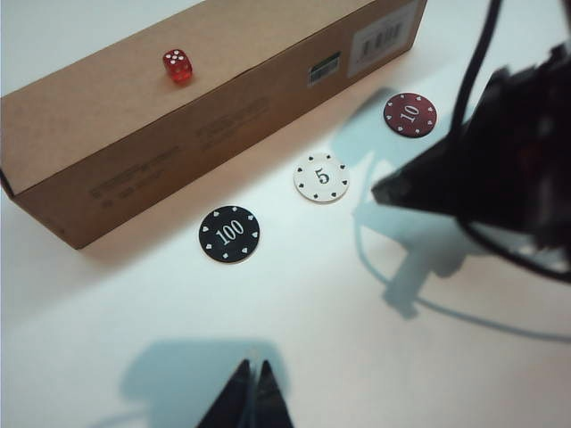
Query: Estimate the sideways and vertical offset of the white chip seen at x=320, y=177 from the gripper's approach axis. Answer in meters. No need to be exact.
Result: 0.03 m right and 0.03 m down
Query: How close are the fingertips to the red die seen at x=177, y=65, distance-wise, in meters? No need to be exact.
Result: 0.18 m
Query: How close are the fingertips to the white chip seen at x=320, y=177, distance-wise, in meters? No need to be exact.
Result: 0.19 m
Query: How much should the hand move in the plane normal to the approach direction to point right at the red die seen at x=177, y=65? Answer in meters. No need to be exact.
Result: 0.05 m left and 0.04 m up
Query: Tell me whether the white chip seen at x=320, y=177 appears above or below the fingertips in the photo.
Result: above
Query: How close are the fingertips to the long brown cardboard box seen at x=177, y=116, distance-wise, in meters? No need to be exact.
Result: 0.16 m
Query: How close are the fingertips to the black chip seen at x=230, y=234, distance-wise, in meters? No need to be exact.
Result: 0.17 m
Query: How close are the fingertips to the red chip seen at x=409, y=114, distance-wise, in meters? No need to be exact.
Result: 0.25 m
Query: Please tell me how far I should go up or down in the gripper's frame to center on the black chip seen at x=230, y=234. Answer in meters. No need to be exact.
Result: 0.06 m down
